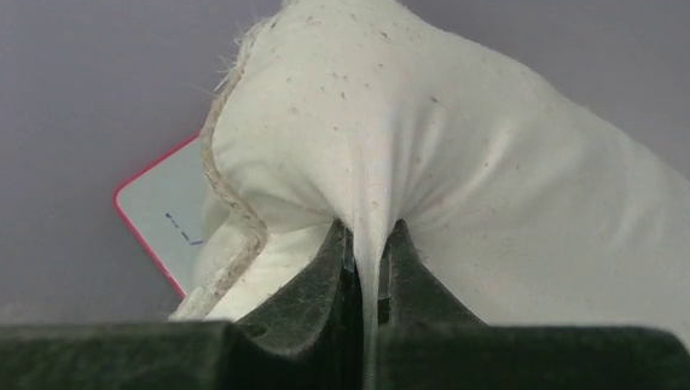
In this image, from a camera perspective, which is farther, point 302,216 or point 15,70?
point 15,70

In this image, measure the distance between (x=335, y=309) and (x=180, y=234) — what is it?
67.8 cm

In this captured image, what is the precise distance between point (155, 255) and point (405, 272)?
2.211 ft

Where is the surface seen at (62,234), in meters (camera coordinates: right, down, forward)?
(-0.371, 0.051, 0.731)

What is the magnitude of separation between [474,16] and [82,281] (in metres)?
0.678

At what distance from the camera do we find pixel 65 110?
0.678m

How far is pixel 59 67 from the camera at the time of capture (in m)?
0.656

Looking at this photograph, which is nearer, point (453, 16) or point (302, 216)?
point (302, 216)

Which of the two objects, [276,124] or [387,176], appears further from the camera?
[276,124]

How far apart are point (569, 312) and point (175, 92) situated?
0.673 metres

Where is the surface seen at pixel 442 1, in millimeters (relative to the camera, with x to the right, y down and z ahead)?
(155, -305, 798)

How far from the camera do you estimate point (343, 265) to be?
0.108 metres

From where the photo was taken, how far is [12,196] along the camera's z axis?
2.237 feet

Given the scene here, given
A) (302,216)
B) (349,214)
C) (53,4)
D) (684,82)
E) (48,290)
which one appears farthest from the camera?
(48,290)

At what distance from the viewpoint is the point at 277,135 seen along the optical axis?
0.533 ft

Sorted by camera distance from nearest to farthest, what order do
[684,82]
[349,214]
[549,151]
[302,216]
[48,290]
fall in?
[349,214], [302,216], [549,151], [684,82], [48,290]

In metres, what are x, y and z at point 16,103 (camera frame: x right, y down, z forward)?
(-0.385, -0.109, 0.647)

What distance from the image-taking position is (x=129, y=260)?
79.2cm

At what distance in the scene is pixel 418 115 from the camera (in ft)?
0.528

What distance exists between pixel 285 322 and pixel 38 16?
68.6 cm

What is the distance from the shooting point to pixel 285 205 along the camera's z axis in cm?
16.3

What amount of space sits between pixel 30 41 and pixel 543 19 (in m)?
0.628

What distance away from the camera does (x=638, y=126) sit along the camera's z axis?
25.37 inches
